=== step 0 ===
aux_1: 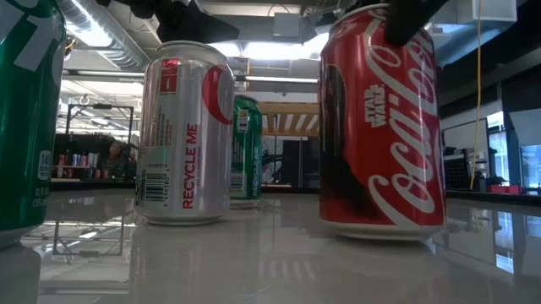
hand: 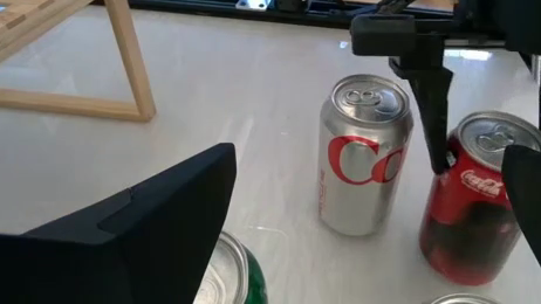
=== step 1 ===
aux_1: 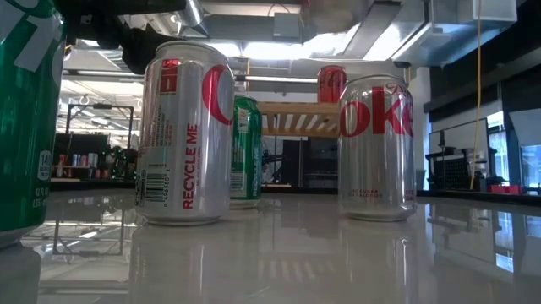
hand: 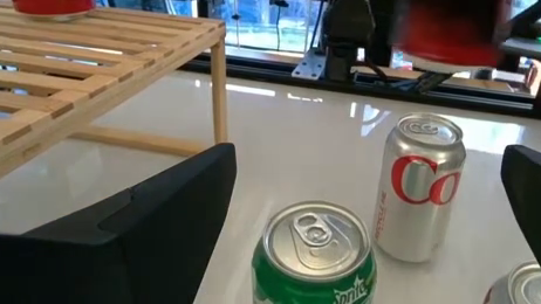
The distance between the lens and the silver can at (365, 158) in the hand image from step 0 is 24.9 cm.
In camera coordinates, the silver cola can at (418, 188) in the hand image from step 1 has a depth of 29.8 cm.
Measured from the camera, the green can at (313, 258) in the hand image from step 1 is 18.0 cm away.
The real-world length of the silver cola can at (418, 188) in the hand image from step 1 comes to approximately 13.2 cm.
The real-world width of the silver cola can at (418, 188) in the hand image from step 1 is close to 6.2 cm.
